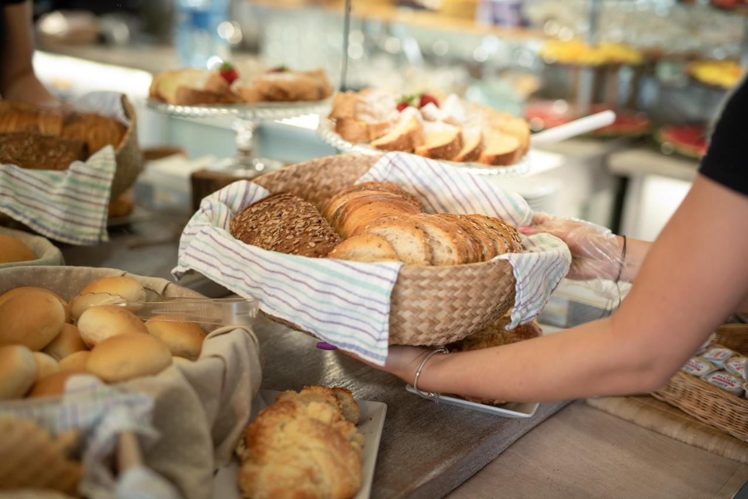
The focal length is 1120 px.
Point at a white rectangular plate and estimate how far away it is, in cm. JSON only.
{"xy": [489, 408], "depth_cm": 120.4}
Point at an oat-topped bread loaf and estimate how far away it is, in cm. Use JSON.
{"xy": [411, 229], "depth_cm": 113.2}
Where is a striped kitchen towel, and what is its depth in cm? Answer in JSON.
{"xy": [361, 284], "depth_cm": 107.2}
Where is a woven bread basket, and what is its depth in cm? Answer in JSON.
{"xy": [414, 287], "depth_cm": 107.9}
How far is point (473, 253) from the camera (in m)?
1.138
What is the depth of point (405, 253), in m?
1.124
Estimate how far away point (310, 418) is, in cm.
103.9
